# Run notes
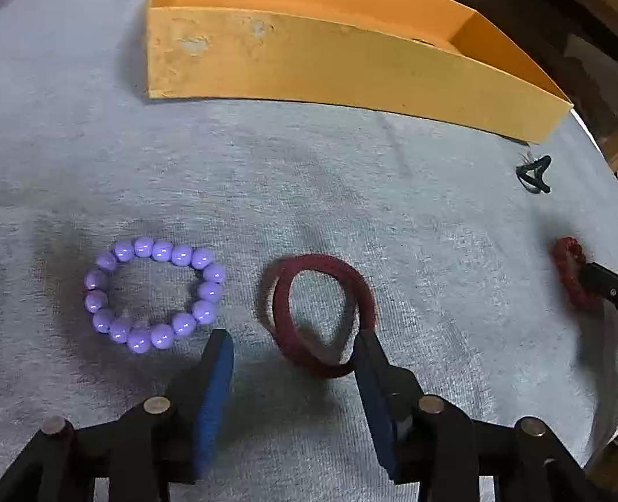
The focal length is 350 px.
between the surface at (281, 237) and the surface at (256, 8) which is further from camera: The surface at (256, 8)
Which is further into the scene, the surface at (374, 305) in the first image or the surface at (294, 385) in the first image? The surface at (374, 305) in the first image
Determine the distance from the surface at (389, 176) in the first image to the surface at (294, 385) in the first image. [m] About 0.131 m
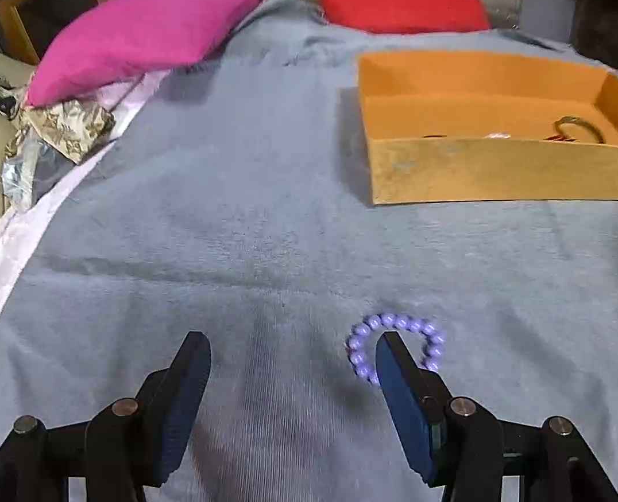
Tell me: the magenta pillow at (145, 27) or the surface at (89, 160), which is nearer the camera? The magenta pillow at (145, 27)
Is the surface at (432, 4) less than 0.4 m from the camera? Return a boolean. False
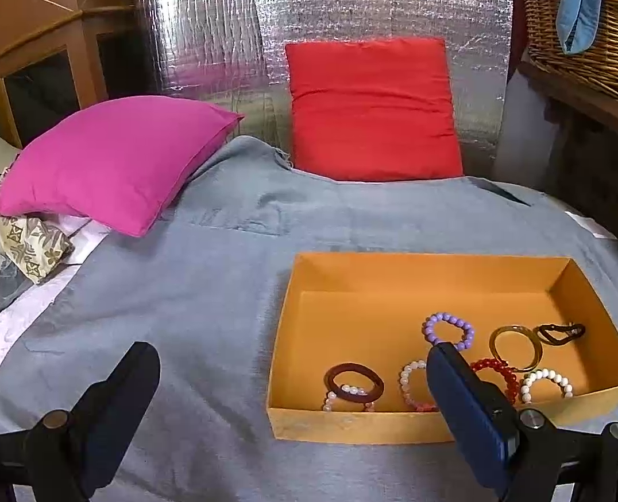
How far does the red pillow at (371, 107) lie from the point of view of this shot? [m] About 0.755 m
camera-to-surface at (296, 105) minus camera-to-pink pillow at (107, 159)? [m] About 0.357 m
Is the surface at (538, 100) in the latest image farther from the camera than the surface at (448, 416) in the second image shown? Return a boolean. True
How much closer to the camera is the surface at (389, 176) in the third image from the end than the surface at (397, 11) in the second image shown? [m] 0.428 m
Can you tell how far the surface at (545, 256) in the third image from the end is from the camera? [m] About 0.214 m
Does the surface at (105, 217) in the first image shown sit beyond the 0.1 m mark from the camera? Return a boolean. True
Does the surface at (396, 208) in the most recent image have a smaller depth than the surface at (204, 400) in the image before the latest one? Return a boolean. False
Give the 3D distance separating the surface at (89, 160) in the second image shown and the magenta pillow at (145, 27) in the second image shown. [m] About 0.236 m
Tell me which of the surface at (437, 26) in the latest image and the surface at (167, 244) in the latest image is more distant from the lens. The surface at (437, 26) in the latest image
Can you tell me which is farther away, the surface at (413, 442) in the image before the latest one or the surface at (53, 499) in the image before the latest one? The surface at (413, 442) in the image before the latest one
